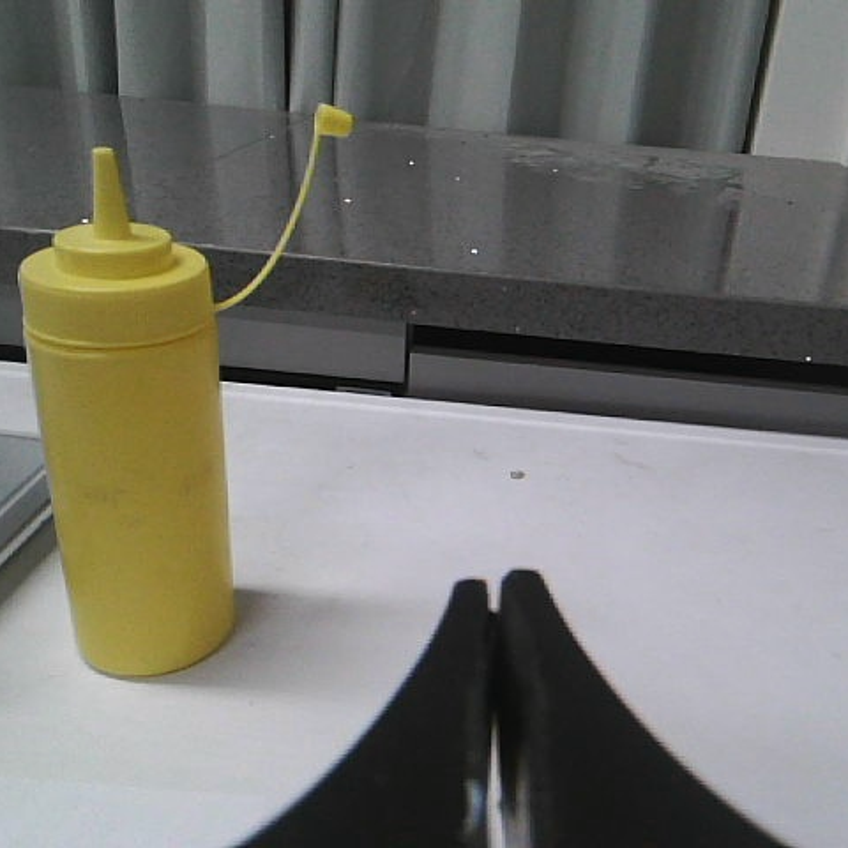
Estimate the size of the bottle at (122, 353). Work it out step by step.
Real size ≈ 19.9 cm
Endpoints: (102, 148), (155, 674)
Apparent size = √((155 - 102)² + (674 - 148)²) = 529 px
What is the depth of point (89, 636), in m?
0.343
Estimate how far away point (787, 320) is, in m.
0.550
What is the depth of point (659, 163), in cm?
98.2
